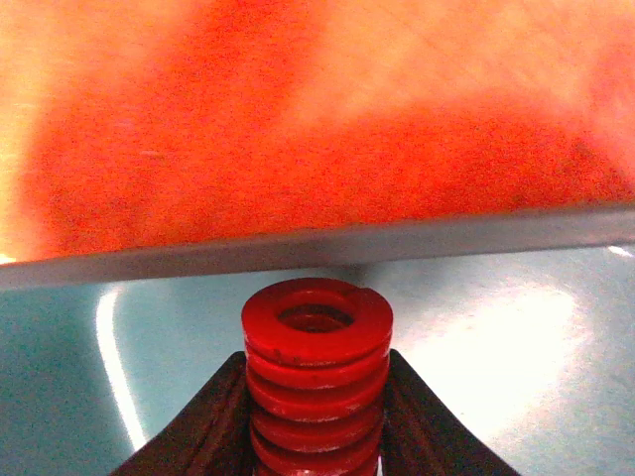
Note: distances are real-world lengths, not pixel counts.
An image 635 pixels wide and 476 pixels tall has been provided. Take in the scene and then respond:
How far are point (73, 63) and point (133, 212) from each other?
0.192 ft

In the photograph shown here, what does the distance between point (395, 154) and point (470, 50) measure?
36 millimetres

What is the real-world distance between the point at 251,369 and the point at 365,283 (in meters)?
0.062

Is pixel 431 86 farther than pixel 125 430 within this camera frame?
No

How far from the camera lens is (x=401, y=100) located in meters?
0.117

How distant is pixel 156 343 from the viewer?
161 mm

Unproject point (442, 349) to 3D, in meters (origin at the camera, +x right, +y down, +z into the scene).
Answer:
(0.043, 0.038, 0.130)

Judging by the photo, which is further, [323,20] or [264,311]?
[323,20]

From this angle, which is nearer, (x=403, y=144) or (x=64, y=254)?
(x=403, y=144)

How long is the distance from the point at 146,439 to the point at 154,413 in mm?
16

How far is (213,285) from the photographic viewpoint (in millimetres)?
146

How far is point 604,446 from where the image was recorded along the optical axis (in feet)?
0.404

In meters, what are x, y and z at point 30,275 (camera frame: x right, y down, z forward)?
(-0.064, 0.009, 0.086)

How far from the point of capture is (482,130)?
0.113 m

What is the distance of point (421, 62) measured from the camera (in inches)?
4.45

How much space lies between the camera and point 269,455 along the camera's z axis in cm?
7.6

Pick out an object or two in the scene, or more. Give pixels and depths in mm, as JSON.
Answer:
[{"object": "large red spring", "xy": [316, 372], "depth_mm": 71}]

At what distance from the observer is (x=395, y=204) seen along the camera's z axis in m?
0.125
